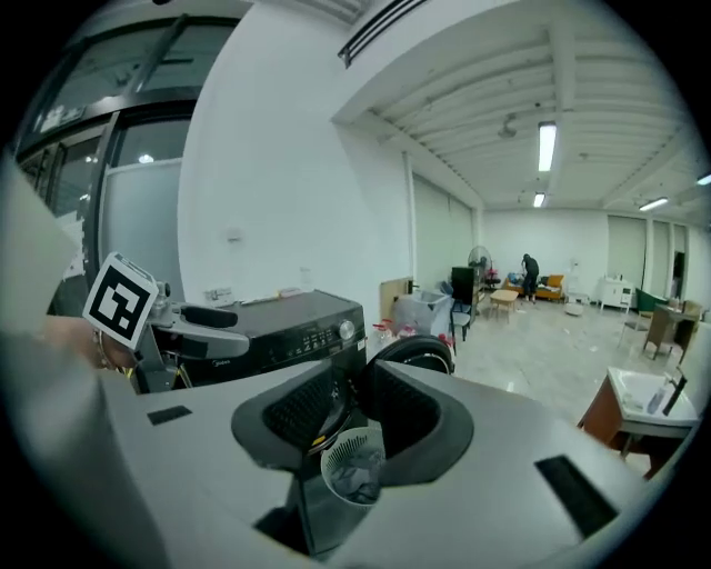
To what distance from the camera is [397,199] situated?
1.900m

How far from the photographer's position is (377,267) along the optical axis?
70.51 inches

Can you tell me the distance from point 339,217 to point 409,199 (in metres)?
1.155

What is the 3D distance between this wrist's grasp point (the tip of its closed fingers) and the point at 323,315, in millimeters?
445

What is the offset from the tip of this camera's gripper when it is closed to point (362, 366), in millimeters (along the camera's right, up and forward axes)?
(38, -294, 544)

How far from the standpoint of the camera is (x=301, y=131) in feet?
3.624

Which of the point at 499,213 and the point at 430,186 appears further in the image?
the point at 499,213

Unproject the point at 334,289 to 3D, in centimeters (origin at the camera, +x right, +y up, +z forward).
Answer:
(-18.1, -6.5, 149.8)

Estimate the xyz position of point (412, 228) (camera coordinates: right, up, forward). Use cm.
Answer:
(75.7, 70.9, 208.6)

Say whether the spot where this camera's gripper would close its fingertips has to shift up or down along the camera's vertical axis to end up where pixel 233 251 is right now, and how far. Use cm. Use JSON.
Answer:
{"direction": "up", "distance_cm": 25.9}

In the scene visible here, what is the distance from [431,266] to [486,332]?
1.485m

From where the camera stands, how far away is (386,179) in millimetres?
1759

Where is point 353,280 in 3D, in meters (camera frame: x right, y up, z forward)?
(-0.012, 0.016, 1.617)

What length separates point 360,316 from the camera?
617 mm

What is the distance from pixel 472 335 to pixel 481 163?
2.988 metres

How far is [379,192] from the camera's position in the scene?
170.8cm

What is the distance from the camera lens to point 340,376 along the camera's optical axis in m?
0.578

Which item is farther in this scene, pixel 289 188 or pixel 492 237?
pixel 492 237

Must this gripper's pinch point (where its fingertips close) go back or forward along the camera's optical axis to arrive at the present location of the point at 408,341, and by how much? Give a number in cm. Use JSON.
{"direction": "forward", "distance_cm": 51.1}

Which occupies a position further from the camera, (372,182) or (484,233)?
(484,233)

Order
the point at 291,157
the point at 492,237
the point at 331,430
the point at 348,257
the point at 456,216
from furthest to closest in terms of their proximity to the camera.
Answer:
the point at 492,237, the point at 456,216, the point at 348,257, the point at 291,157, the point at 331,430

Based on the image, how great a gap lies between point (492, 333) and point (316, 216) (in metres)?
3.093

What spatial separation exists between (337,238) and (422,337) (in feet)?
3.646

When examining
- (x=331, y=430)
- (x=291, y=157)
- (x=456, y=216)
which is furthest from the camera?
(x=456, y=216)

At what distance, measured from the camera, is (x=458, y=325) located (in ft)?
6.461

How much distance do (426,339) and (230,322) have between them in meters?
0.650

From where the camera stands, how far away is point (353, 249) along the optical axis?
5.180 feet
